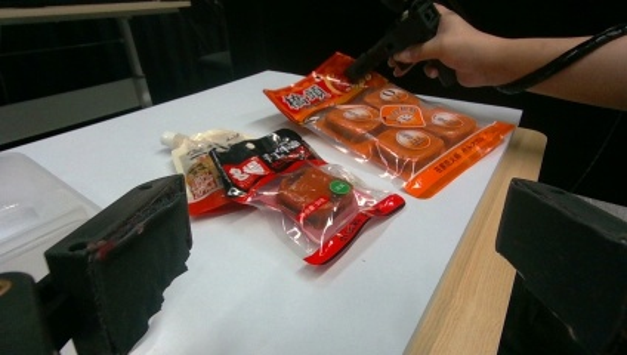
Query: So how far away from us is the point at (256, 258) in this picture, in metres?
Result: 0.230 m or so.
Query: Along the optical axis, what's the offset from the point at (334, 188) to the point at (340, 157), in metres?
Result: Around 0.099 m, I think.
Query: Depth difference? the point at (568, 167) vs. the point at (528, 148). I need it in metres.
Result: I'd say 0.610 m.
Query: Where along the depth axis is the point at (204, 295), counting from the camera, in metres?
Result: Close to 0.203 m.
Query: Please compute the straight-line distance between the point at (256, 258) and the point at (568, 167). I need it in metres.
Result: About 1.169 m, straight-line.
